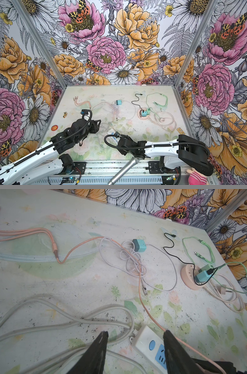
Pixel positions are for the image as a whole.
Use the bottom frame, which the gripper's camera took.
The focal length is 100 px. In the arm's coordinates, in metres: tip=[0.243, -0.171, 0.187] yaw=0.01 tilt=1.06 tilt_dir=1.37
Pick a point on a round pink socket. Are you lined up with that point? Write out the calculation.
Round pink socket: at (190, 278)
Spot straight below the gripper: (108, 344)
Gap right in the picture ≈ 0.269 m
Gap up in the picture ≈ 0.193 m
Picture right, in the arm's axes = (cos(yaw), sin(yaw)) = (cos(0.01), sin(0.01)) = (1.000, 0.010)
Picture up, in the arm's axes = (-sin(yaw), cos(yaw)) = (-0.010, 1.000)
Move = gap right * picture right + gap up * picture up = 0.269 * (1.000, 0.010) + 0.193 * (-0.010, 1.000) = (0.267, 0.196) m
Target = tip + move = (0.243, -0.171) + (0.267, 0.196) = (0.510, 0.025) m
Distance to move = sqrt(0.267^2 + 0.196^2) = 0.331 m
Lined up (within 0.02 m)? 0.331 >= 0.02, so no
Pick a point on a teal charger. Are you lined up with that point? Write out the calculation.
Teal charger: at (140, 245)
Spot straight below the gripper: (108, 344)
Gap right in the picture ≈ 0.071 m
Gap up in the picture ≈ 0.286 m
Picture right, in the arm's axes = (cos(yaw), sin(yaw)) = (cos(0.01), sin(0.01)) = (1.000, 0.010)
Picture up, in the arm's axes = (-sin(yaw), cos(yaw)) = (-0.010, 1.000)
Move = gap right * picture right + gap up * picture up = 0.071 * (1.000, 0.010) + 0.286 * (-0.010, 1.000) = (0.068, 0.287) m
Target = tip + move = (0.243, -0.171) + (0.068, 0.287) = (0.311, 0.116) m
Distance to move = sqrt(0.068^2 + 0.287^2) = 0.295 m
Lined up (within 0.02 m)? 0.295 >= 0.02, so no
